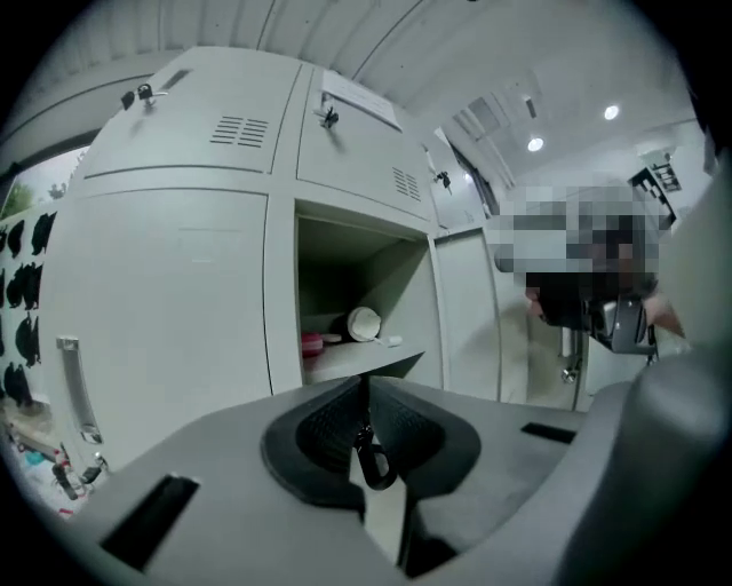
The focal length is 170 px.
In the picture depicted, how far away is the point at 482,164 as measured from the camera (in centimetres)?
364.7

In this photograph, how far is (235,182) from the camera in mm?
139

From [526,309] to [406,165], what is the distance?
36.2 cm

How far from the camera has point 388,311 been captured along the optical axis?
1.451ft

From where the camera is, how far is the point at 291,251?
0.168 meters

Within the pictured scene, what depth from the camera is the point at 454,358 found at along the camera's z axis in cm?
29.1

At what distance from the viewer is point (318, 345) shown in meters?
0.313

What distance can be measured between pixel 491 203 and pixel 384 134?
524.6 centimetres

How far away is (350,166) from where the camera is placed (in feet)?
0.754

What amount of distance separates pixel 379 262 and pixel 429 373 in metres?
0.304

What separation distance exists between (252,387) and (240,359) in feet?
0.090

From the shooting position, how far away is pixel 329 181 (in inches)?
8.10

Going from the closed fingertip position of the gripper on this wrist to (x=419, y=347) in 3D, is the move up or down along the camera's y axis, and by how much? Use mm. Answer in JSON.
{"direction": "down", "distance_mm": 59}

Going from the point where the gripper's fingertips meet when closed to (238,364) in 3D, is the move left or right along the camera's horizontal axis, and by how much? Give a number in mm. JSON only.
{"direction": "left", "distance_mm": 121}

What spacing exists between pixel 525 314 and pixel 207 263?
41.9cm

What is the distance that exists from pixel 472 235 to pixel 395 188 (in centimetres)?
16.3

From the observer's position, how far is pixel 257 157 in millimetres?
154

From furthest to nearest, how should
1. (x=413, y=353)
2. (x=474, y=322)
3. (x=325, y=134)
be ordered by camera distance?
(x=413, y=353), (x=474, y=322), (x=325, y=134)

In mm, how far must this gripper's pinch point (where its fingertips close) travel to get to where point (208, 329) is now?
146

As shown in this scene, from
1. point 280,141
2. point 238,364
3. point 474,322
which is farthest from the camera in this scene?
point 474,322

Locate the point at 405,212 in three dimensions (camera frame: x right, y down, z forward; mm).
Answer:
(69, -141, 282)

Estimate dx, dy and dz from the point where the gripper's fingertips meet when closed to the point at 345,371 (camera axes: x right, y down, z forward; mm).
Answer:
(-38, 63, 134)

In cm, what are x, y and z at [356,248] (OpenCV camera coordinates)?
(-2.5, -11.1, 42.5)

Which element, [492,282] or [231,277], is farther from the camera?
[492,282]

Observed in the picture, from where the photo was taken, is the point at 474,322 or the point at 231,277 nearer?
the point at 231,277

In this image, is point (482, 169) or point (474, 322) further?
point (482, 169)

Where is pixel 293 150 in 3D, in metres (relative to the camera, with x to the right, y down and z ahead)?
(-0.096, -0.189, 0.180)
